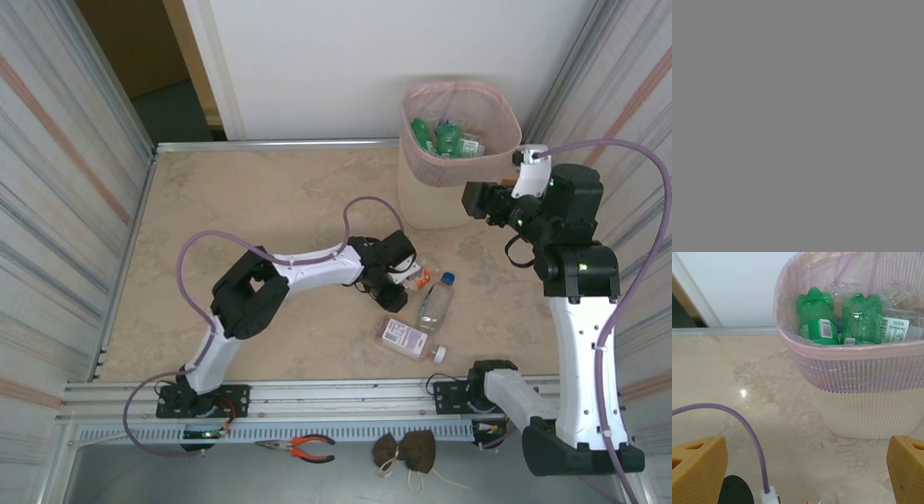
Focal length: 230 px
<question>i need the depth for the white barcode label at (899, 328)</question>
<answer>About 12.9 in.</answer>
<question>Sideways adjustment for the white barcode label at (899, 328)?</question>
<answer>Right 5.2 in.</answer>
